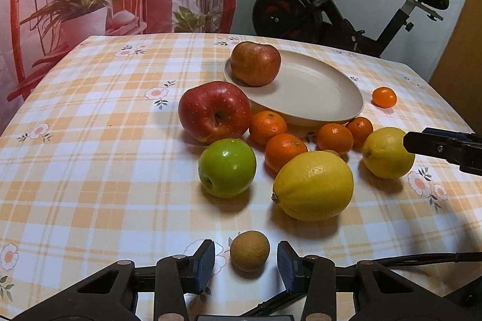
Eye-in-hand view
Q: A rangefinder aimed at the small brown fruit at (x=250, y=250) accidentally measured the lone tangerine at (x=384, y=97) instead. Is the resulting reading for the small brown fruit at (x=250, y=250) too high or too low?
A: too high
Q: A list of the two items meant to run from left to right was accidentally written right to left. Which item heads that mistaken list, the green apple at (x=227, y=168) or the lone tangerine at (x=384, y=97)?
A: the lone tangerine
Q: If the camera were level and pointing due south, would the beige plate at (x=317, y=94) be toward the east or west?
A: west
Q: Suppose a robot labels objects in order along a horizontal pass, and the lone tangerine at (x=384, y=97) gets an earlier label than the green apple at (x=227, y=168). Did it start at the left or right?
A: right
